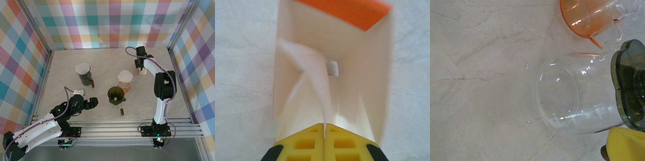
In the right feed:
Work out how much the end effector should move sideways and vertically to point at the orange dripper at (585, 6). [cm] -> 10.9 centimetres to the right and 2.5 centimetres up, then it's aligned.
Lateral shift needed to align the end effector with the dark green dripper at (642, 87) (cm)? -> 11.6 centimetres to the right to line up with the dark green dripper at (642, 87).
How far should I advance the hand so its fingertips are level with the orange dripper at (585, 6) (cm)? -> Looks like 23.3 centimetres.
